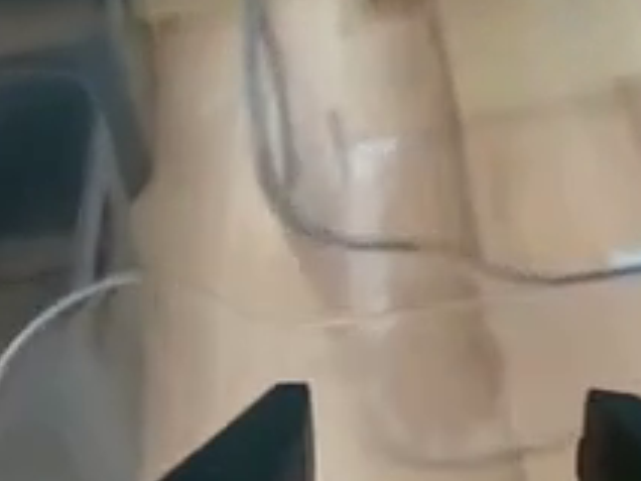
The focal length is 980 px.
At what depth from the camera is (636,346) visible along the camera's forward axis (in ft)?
1.027

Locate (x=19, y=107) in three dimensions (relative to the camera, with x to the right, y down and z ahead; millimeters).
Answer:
(-106, -47, 351)

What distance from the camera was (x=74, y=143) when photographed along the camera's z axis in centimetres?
35.8

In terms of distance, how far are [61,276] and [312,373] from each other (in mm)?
107

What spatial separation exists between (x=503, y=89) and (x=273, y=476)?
0.351m

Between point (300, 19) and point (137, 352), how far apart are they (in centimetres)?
19.8

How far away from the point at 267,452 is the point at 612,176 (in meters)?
0.308

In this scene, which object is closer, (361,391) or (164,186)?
(361,391)

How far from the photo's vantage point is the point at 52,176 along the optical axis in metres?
0.366

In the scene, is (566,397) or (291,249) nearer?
(566,397)

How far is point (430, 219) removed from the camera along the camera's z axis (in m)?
0.363

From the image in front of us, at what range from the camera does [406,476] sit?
11.50 inches

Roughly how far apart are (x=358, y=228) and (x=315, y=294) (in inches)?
1.35

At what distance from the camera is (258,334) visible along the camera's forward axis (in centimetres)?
33.6

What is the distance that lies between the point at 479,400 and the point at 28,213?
0.184 metres

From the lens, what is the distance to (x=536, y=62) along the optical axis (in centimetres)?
42.0

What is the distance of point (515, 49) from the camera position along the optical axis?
16.82 inches

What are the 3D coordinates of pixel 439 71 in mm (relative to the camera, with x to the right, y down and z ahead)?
(53, -74, 424)

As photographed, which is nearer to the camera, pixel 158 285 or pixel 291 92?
pixel 158 285

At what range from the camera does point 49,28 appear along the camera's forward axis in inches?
17.82

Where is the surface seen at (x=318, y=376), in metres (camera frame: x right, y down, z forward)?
(0.000, 0.045, 0.321)
